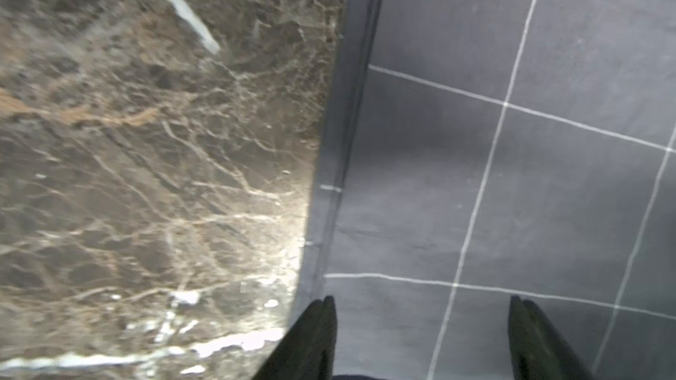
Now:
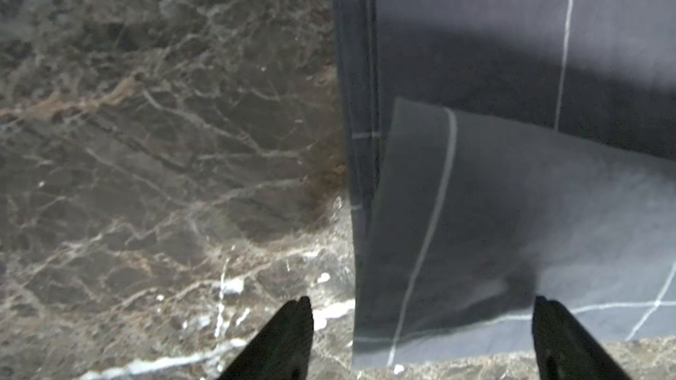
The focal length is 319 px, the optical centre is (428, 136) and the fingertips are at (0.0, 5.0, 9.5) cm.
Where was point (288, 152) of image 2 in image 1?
[270, 193]
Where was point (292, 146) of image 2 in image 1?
[275, 190]
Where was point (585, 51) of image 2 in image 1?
[502, 164]
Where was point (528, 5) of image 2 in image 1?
[469, 123]
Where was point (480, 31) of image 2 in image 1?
[432, 133]
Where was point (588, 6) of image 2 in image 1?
[510, 133]
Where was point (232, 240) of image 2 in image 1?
[200, 257]
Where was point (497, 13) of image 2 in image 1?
[447, 123]
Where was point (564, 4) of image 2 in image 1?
[494, 128]
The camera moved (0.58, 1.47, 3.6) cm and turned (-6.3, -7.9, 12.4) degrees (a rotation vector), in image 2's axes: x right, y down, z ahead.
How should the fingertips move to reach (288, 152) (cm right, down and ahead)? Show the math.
In image 1: (270, 193)
Lens distortion: small
Without the rotation = (270, 193) rotated by (6.3, 7.9, -12.4) degrees = (334, 181)
Disparity in x = 334 - 288 = 46 px
Pixels from centre = 334 - 428 = -94 px
Depth = (focal length * move right - pixels from centre * move ahead) / disparity = (319 * 0.58 - (-94) * 3.6) / 46 = (185.02 - (-338.4)) / 46 = 523.42 / 46 = 11.4 cm
Right of the camera = (x - centre x) * depth / focal length = (288 - 428) * 11.4 / 319 = -5.0 cm
Down from the camera = (y - centre y) * depth / focal length = (152 - 136) * 11.4 / 319 = 0.6 cm
Offset = (right, down, depth) - fingertips = (-5.0, 0.6, 11.4) - (0.0, 5.0, 9.5) = (-5.0, -4.4, 1.9) cm
Is that point where the fingertips would close? no
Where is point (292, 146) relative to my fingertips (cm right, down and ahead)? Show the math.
In image 1: (275, 190)
Lens distortion: small
Without the rotation = (275, 190) rotated by (6.3, 7.9, -12.4) degrees = (338, 178)
Disparity in x = 338 - 292 = 46 px
Pixels from centre = 338 - 428 = -90 px
Depth = (focal length * move right - pixels from centre * move ahead) / disparity = (319 * 0.58 - (-90) * 3.6) / 46 = (185.02 - (-324)) / 46 = 509.02 / 46 = 11.1 cm
Right of the camera = (x - centre x) * depth / focal length = (292 - 428) * 11.1 / 319 = -4.7 cm
Down from the camera = (y - centre y) * depth / focal length = (146 - 136) * 11.1 / 319 = 0.3 cm
Offset = (right, down, depth) - fingertips = (-4.7, 0.3, 11.1) - (0.0, 5.0, 9.5) = (-4.7, -4.7, 1.6) cm
Is that point where the fingertips would close? no
